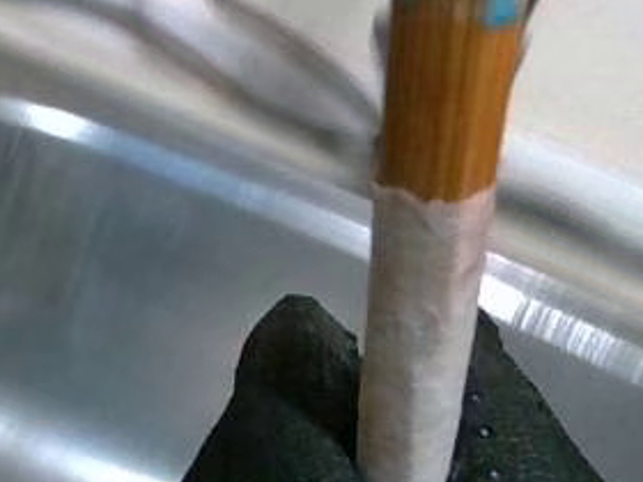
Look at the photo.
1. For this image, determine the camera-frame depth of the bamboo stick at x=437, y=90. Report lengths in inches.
2.4 in
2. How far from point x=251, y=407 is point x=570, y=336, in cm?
33.9 cm
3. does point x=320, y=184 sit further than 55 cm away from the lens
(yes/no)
no
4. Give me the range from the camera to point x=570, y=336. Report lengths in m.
0.391 m
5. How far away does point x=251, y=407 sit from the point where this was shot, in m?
0.073 m
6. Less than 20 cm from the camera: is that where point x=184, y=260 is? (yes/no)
no
